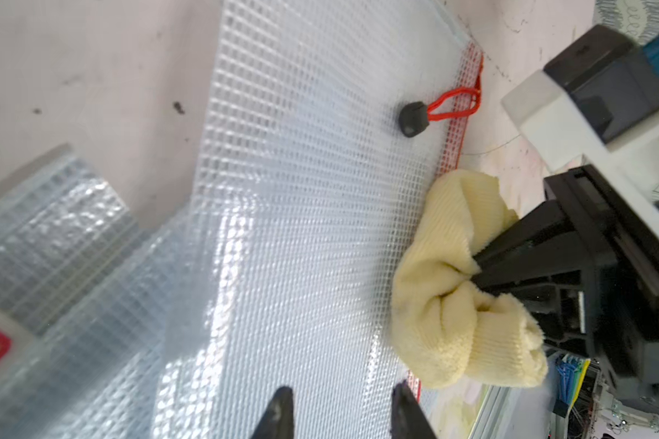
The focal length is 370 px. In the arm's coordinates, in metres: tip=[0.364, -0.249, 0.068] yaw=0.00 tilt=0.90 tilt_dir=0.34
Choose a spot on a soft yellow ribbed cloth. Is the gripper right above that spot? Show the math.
Soft yellow ribbed cloth: pixel (459, 332)
Where the gripper would land: (236, 339)
Error right in the image ≈ 0.090 m
Error up in the image ≈ -0.023 m
Image right, in the arm's axes = (cos(yaw), sin(yaw)) = (cos(0.00), sin(0.00)) = (1.000, 0.000)
Image up, in the arm's axes = (-sin(yaw), cos(yaw)) = (0.000, 1.000)
Move = error right × image right + error up × image up = 0.090 × (1.000, 0.000) + (-0.023) × (0.000, 1.000) = (0.090, -0.023) m
Goal = tip + move = (0.364, -0.249) + (0.090, -0.023) = (0.454, -0.272) m
Length of the move = √(0.090² + (-0.023)²) = 0.093 m
Lined up (within 0.02 m)? 0.093 ≥ 0.02, so no
